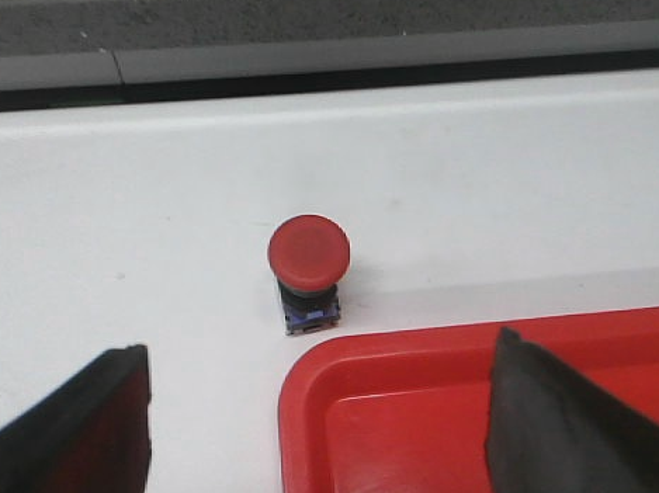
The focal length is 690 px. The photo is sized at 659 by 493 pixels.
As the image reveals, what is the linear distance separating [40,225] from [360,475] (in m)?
0.23

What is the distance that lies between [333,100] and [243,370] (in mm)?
186

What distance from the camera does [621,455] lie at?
0.260 ft

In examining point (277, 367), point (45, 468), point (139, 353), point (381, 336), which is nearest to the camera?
point (45, 468)

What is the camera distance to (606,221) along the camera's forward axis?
1.374ft

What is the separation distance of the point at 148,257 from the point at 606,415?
338 millimetres

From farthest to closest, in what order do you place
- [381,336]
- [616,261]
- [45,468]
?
1. [616,261]
2. [381,336]
3. [45,468]

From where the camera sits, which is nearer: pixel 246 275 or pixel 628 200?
pixel 246 275

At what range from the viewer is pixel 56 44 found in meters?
0.37

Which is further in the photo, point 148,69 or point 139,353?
point 148,69

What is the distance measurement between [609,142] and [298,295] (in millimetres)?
237

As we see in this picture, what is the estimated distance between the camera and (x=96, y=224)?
15.85 inches

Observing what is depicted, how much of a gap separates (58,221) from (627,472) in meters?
0.38

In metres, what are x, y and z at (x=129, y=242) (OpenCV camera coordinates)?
(-0.116, -0.002, 0.399)

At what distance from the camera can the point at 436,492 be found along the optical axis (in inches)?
13.72

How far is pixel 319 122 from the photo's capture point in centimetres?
44.0

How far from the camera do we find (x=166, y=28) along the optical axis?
372mm

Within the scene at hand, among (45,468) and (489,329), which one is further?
(489,329)

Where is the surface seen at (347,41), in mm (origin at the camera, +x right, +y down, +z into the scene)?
(11, -124, 416)

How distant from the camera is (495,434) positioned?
116 millimetres

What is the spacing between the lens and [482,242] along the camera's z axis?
0.41m

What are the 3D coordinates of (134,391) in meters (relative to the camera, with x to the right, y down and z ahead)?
(-0.030, 0.022, 0.107)

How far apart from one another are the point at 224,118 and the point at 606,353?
0.26m
